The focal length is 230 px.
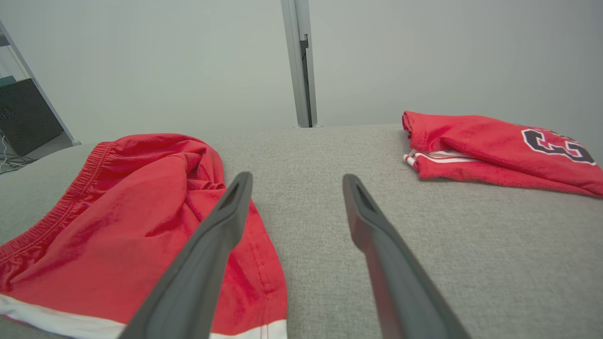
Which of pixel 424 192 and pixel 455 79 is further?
pixel 455 79

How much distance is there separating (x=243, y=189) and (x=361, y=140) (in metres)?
0.31

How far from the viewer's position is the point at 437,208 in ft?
0.74

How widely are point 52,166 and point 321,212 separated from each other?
0.55 metres

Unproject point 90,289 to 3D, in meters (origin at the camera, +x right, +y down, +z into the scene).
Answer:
(-0.181, 0.108, 0.189)

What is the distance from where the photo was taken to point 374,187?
26.1cm

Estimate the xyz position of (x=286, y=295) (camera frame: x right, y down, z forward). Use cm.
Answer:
(-1.0, 9.2, 16.0)

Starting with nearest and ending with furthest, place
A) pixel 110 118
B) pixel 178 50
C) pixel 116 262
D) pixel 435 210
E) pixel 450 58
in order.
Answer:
pixel 116 262, pixel 435 210, pixel 450 58, pixel 178 50, pixel 110 118

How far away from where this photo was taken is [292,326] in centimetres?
15.6

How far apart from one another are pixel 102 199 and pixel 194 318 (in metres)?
0.25

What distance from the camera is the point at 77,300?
184 mm

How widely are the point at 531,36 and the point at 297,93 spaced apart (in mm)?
607

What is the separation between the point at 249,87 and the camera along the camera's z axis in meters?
0.71

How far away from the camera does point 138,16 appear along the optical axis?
2.127ft

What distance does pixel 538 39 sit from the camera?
53.5 centimetres

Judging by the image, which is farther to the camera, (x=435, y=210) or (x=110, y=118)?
(x=110, y=118)

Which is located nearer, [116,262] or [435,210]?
[116,262]

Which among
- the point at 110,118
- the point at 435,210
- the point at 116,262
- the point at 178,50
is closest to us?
the point at 116,262

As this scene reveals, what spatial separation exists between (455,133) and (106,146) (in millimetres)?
441

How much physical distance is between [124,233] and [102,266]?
0.119ft

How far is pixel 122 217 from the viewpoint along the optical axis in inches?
8.60

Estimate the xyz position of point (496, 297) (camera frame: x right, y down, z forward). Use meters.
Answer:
(0.138, 0.093, 0.155)

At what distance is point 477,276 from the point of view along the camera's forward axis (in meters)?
0.17
